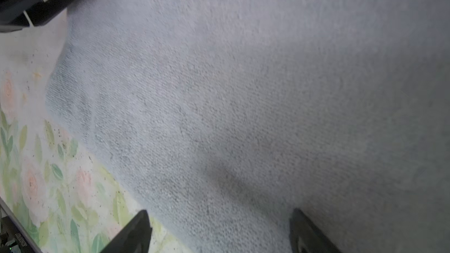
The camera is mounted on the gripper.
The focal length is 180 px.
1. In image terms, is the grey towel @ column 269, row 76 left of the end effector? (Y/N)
N
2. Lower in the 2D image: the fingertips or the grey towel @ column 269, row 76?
The fingertips
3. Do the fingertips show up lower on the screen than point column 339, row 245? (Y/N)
N
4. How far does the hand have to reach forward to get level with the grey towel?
1.5 in
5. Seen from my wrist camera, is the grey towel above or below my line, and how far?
Up: 2.3 in
